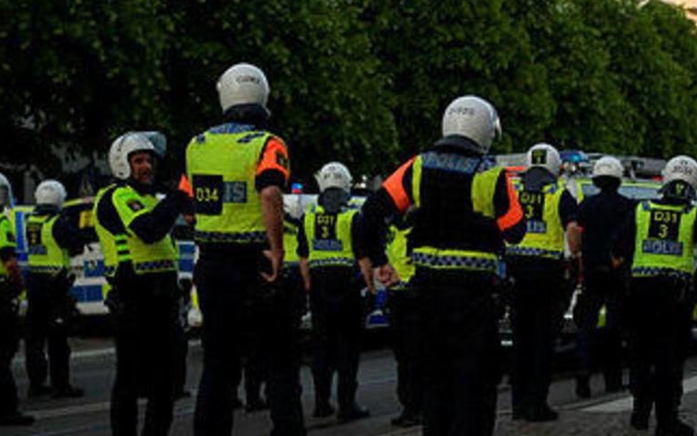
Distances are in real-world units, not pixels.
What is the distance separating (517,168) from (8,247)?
4.81 m

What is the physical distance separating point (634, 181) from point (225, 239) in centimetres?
1056

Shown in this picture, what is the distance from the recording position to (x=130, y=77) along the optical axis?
83.9 ft

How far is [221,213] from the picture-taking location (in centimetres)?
717

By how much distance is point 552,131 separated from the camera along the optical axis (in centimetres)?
4008

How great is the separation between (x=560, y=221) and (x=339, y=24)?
71.8ft

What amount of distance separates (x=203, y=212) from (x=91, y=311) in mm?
13083

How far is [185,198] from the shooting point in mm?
7588

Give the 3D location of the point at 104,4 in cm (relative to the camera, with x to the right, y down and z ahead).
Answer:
(-451, -397, 2515)

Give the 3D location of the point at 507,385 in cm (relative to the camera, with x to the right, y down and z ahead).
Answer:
(163, 171, 1344)

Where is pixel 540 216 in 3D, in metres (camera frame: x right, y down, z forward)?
(1.53, -0.01, 10.46)

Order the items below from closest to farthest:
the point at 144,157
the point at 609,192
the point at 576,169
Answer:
the point at 144,157 → the point at 609,192 → the point at 576,169

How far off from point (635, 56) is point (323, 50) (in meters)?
17.2

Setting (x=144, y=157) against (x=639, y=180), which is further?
(x=639, y=180)

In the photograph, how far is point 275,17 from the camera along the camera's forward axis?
1197 inches

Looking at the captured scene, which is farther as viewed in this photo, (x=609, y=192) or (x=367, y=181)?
(x=367, y=181)

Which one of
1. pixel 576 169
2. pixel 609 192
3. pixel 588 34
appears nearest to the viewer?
pixel 609 192

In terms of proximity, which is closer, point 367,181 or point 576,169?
point 576,169

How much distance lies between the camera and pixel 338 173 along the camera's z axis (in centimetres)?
1090

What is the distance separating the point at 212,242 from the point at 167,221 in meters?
0.76

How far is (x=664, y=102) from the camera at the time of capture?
44679mm

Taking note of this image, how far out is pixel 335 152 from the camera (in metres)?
31.6

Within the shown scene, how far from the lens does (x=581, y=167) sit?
53.8 feet
